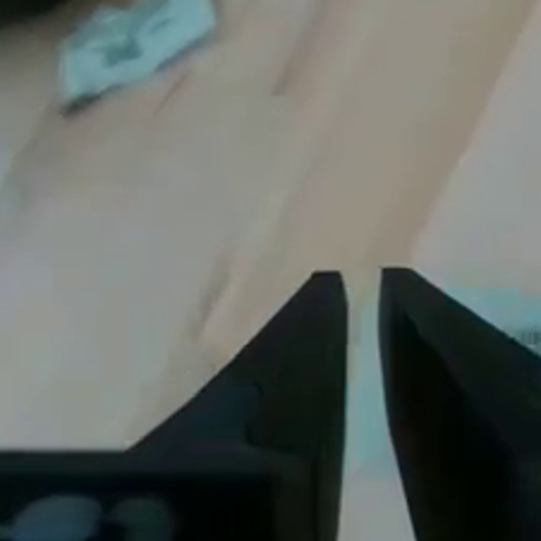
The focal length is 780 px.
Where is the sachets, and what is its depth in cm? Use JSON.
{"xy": [135, 41], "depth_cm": 22.7}
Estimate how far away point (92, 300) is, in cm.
19.4
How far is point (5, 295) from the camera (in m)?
0.209
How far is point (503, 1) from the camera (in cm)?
17.8
